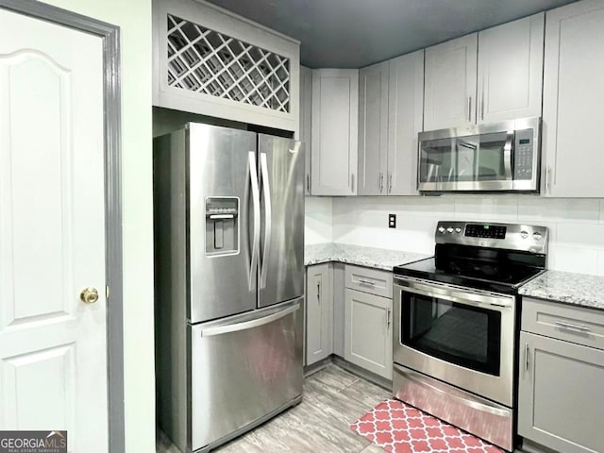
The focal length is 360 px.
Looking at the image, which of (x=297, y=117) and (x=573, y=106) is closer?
(x=573, y=106)

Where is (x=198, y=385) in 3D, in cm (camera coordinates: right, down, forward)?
(-54, 83, 188)

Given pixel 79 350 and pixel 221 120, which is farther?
pixel 221 120

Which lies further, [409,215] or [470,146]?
[409,215]

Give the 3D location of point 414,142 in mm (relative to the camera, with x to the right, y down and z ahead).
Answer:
(827, -619, 2648)

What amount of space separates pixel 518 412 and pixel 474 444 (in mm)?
315

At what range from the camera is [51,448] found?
144 centimetres

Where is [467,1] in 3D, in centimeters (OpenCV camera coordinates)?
(90, -123, 197)

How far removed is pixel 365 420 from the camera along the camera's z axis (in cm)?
225

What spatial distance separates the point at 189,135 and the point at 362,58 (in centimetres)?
165

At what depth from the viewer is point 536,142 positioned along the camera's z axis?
2066 millimetres

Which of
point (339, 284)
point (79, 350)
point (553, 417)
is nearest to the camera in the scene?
point (79, 350)

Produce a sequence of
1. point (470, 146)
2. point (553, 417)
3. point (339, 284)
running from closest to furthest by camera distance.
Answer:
1. point (553, 417)
2. point (470, 146)
3. point (339, 284)

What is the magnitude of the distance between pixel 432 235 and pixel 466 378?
1.12 metres

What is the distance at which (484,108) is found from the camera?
7.52 feet

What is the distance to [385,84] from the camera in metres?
2.80

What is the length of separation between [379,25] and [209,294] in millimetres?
1910

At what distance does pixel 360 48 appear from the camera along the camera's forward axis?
259cm

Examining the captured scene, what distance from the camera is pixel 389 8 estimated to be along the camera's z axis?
2.05m

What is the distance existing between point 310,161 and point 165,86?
4.61 ft

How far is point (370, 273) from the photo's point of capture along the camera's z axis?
2635 millimetres

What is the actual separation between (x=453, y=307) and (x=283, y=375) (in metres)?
1.13

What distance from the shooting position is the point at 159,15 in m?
1.79
